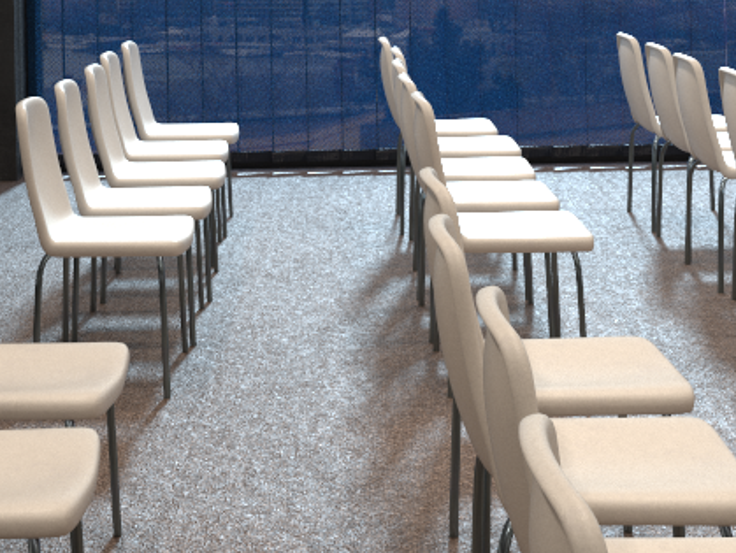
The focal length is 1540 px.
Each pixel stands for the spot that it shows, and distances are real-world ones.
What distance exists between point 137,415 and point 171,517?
2.66ft

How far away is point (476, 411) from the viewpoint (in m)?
2.76

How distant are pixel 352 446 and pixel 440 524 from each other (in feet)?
1.93

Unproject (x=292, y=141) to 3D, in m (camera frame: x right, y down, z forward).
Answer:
(-0.44, -0.78, 9.14)

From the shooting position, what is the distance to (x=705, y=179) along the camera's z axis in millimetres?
8687

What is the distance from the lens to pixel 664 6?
29.6ft

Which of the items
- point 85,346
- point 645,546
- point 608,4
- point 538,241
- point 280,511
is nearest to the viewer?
point 645,546

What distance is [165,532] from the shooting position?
3921 millimetres

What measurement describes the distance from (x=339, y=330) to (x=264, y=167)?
12.2ft

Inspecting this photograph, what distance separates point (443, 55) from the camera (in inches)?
357

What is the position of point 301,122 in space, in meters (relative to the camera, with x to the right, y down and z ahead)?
(-0.39, -0.89, 9.13)

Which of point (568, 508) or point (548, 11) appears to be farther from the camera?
point (548, 11)

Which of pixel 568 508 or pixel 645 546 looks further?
pixel 645 546

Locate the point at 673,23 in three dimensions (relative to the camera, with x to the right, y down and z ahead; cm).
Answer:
(180, -146, 905)

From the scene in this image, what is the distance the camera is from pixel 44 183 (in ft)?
16.8

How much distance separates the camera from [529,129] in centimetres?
915

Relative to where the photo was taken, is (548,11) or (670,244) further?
(548,11)

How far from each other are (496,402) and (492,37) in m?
6.96

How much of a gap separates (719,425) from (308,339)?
1528 millimetres

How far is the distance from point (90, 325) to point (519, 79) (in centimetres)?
401

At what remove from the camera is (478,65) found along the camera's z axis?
9.10 metres

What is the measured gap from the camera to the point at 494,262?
6.74 metres

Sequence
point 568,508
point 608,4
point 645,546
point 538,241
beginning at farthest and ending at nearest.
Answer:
point 608,4 → point 538,241 → point 645,546 → point 568,508
